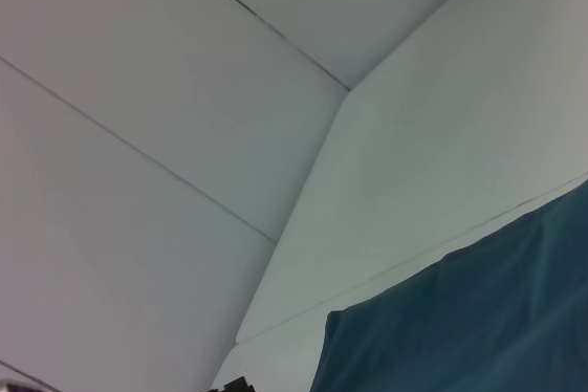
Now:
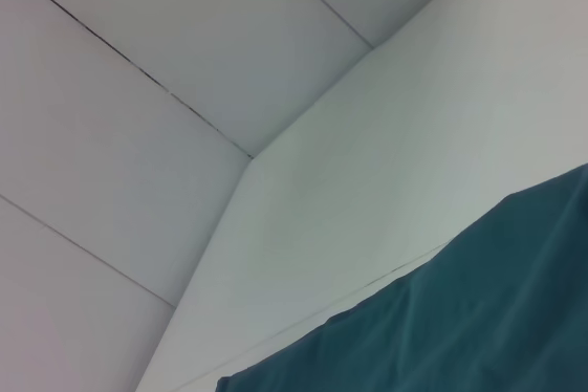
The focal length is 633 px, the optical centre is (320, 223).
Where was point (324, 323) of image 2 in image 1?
[439, 260]
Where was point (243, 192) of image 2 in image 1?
[341, 126]
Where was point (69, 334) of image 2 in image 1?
[178, 267]
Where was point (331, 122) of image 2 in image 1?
[438, 48]
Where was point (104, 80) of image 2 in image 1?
[202, 13]
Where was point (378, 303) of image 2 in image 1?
[504, 239]
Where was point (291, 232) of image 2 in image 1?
[398, 166]
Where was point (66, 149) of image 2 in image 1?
[168, 85]
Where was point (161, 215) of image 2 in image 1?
[261, 151]
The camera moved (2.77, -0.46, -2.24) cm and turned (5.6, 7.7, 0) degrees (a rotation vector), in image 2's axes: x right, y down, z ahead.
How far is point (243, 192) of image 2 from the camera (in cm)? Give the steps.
Same point in image 1: (341, 126)
Lens distortion: small
Corrected for the turn = (341, 126) rotated by (-5.6, -7.7, 0) degrees = (256, 188)
Parallax in x = 256 − 243 = 13 px
Pixels from centre = 256 − 320 = -64 px
Depth = (focal length × move right − pixels from centre × move ahead) ÷ parallax = (633 × 2.77 − (-64) × (-2.24)) ÷ 13 = (1753.41 − 143.36) ÷ 13 = 1610.05 ÷ 13 = 123.8 cm
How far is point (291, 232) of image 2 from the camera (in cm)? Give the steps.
Same point in image 1: (398, 166)
Lens distortion: small
Corrected for the turn = (398, 166) rotated by (-5.6, -7.7, 0) degrees = (312, 228)
Parallax in x = 312 − 291 = 21 px
Pixels from centre = 312 − 320 = -8 px
Depth = (focal length × move right − pixels from centre × move ahead) ÷ parallax = (633 × 2.77 − (-8) × (-2.24)) ÷ 21 = (1753.41 − 17.92) ÷ 21 = 1735.49 ÷ 21 = 82.6 cm
